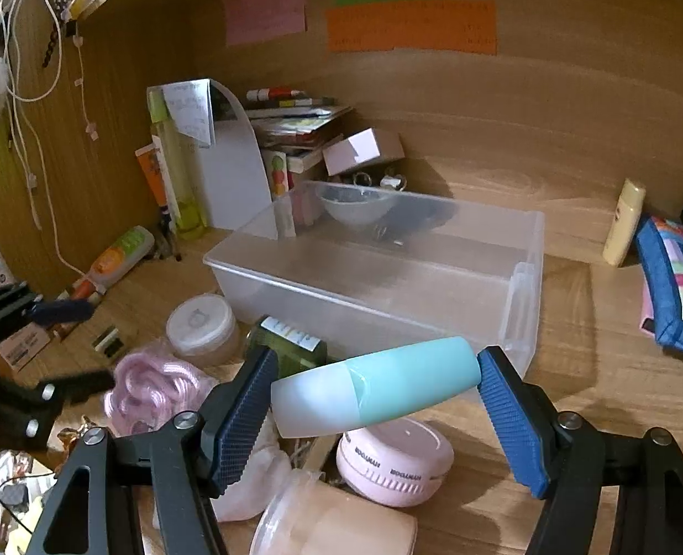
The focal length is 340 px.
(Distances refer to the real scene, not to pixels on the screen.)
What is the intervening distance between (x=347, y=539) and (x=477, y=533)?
89mm

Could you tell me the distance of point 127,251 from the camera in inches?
15.91

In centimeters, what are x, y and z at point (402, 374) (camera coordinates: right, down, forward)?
(1.9, 3.1, 10.5)

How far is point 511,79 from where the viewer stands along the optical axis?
28.8 cm

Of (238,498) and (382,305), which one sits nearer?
(238,498)

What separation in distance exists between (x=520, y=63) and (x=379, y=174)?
21.1 centimetres

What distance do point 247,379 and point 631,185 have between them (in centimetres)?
37.5

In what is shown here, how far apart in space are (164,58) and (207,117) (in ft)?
0.853

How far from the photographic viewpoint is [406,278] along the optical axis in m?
0.335

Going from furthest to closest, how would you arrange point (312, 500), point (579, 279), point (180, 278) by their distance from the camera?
point (180, 278), point (579, 279), point (312, 500)

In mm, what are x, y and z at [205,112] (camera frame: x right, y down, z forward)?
(-138, -160, 291)

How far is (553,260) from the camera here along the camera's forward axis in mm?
325

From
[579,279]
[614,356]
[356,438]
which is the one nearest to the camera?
[356,438]

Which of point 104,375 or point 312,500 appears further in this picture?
point 104,375

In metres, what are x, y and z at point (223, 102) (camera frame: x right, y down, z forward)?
(-0.133, -0.187, 0.321)

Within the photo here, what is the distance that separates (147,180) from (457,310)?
18.50 inches

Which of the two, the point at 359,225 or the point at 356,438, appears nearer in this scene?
the point at 356,438

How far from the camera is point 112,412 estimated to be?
21.1 cm

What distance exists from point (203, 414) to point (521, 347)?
0.505 feet

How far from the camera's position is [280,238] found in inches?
14.01

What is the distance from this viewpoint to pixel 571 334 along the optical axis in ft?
0.808

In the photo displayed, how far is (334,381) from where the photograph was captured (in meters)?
0.104

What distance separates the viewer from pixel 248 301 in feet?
0.915
